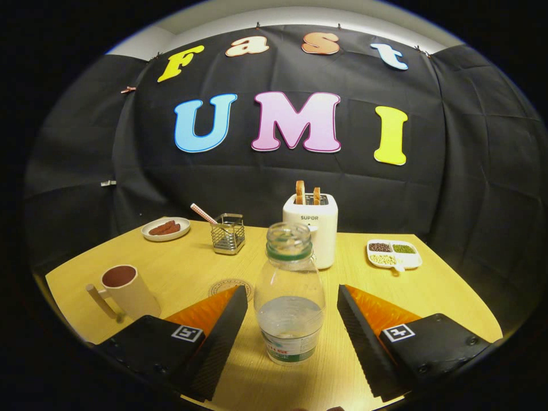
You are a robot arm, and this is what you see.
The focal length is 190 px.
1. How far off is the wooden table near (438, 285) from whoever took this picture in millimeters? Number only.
250
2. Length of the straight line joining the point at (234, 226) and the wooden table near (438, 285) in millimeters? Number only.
556
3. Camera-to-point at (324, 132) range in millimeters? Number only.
645
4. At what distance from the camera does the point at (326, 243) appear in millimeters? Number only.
376
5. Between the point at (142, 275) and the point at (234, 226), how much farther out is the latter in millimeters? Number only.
179
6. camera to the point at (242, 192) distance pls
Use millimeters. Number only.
759
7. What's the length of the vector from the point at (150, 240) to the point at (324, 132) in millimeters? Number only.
805
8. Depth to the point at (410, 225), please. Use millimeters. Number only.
659
